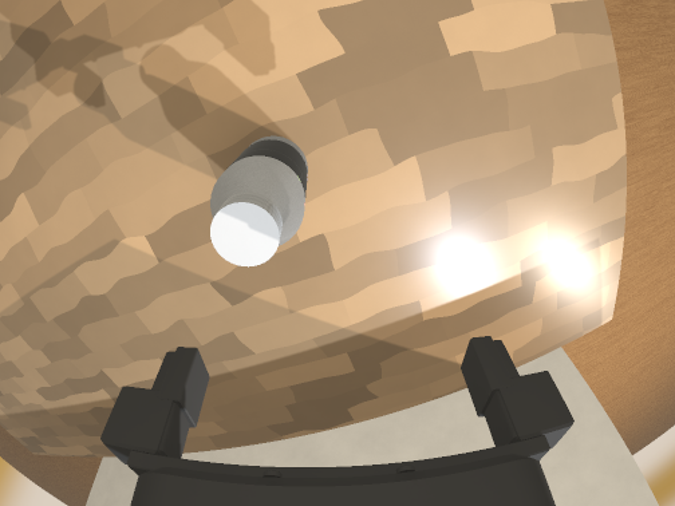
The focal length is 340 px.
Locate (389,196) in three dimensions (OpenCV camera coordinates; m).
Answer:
(0.038, -0.042, 0.248)

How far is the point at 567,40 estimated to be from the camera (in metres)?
0.190

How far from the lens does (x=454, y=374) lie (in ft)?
1.149

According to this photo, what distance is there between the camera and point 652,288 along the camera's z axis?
1.174 metres

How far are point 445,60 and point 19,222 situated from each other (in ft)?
1.310

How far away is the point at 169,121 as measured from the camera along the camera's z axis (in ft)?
0.689

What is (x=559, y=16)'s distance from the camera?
0.180 m

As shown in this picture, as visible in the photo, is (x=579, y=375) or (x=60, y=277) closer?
(x=60, y=277)

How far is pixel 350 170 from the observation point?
0.778 feet

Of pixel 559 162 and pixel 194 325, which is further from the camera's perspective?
pixel 194 325

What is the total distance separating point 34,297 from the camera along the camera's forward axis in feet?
0.899

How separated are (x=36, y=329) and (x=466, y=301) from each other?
0.487 meters

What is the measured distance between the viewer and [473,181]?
24.5 centimetres

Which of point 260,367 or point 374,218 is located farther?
point 260,367

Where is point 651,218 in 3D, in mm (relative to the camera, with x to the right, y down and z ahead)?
(1289, -138, 986)

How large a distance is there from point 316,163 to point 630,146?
48.59 inches

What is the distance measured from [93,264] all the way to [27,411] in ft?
1.478

